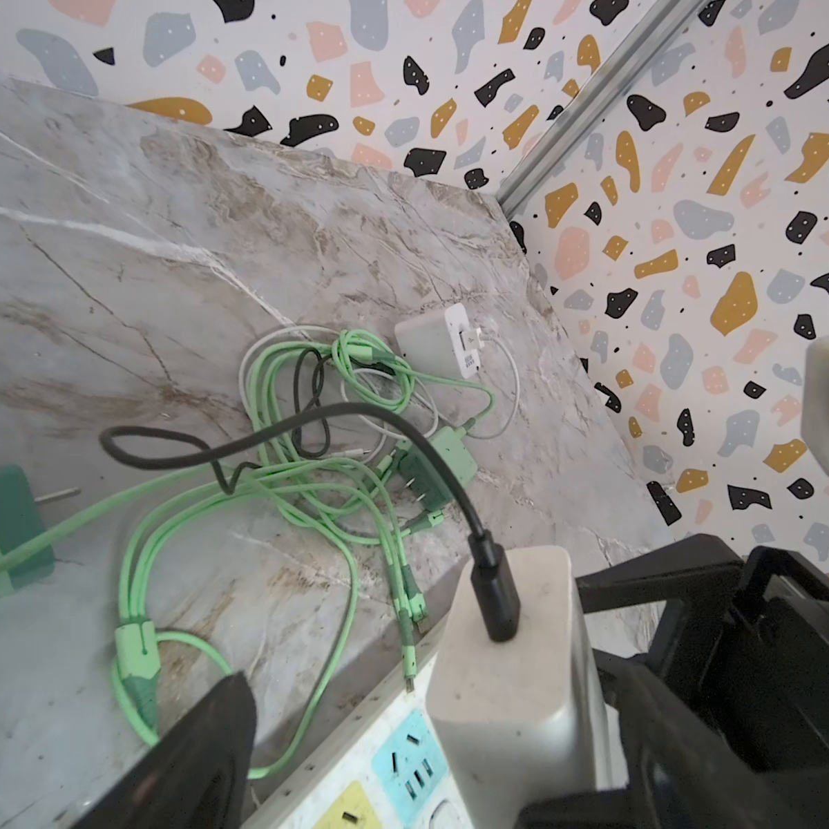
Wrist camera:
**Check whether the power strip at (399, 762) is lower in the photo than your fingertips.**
Yes.

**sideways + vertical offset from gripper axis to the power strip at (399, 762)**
Left by 0.7 inches, down by 5.6 inches.

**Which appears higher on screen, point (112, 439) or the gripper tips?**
Point (112, 439).

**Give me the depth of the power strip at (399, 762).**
About 8.6 inches.

